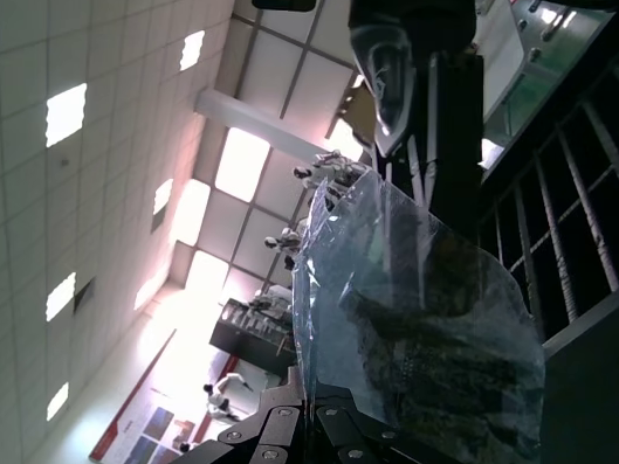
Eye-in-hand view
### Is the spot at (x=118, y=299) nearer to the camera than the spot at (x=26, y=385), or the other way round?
the spot at (x=26, y=385)

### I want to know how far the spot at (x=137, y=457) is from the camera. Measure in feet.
about 25.5 ft

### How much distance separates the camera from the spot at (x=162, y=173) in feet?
about 25.0 ft

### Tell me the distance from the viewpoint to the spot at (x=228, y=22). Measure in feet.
about 25.0 ft

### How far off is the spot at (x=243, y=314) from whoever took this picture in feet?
about 30.1 ft

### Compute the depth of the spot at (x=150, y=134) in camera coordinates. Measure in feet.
about 21.6 ft

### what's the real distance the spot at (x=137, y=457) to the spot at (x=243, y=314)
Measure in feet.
about 10.1 ft

